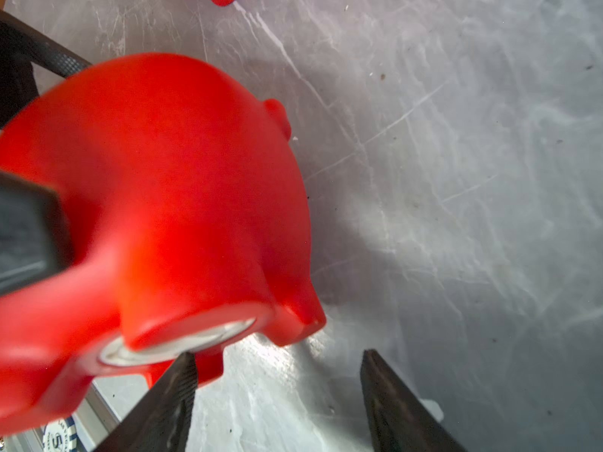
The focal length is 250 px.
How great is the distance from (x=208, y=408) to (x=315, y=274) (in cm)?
9.4

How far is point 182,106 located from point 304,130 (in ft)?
0.278

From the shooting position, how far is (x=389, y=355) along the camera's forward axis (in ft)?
0.371

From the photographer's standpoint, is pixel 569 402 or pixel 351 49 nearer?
pixel 569 402

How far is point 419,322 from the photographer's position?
4.35 inches

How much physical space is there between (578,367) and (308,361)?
0.311 feet

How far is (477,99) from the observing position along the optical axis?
0.367 feet

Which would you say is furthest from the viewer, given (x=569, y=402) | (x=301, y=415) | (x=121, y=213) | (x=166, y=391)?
(x=301, y=415)

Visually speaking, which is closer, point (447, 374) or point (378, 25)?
point (447, 374)

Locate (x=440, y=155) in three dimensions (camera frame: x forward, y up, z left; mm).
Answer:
(114, 28, -59)

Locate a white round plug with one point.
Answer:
[175, 345]

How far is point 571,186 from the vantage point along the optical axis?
0.099 metres

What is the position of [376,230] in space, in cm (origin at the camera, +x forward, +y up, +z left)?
(12.0, -0.2, -3.4)

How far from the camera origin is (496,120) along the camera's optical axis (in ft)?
0.357

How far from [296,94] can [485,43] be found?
85mm

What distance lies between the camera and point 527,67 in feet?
0.352

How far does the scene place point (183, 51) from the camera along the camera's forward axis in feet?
0.585

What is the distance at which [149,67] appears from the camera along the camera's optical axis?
0.206 feet
